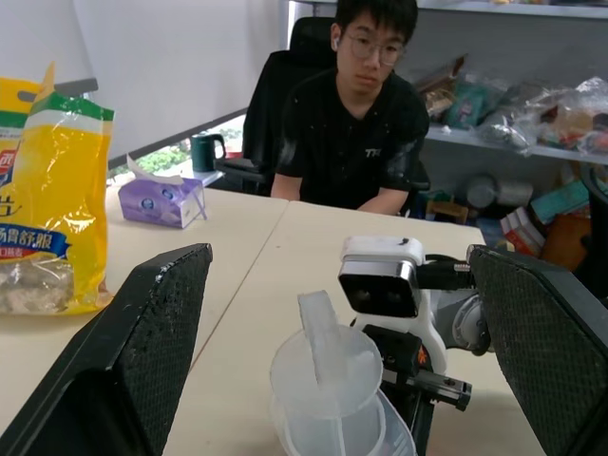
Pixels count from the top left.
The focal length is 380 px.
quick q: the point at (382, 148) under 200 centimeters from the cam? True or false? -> True.
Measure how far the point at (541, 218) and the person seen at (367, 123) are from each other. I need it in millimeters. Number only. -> 902
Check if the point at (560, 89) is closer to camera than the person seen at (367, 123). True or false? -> False.
